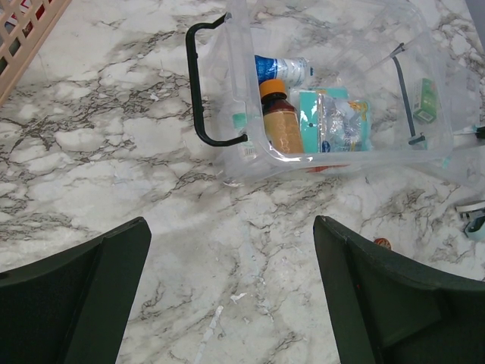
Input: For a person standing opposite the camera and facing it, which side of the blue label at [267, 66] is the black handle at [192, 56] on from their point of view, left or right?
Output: right
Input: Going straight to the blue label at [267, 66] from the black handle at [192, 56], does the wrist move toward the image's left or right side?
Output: right
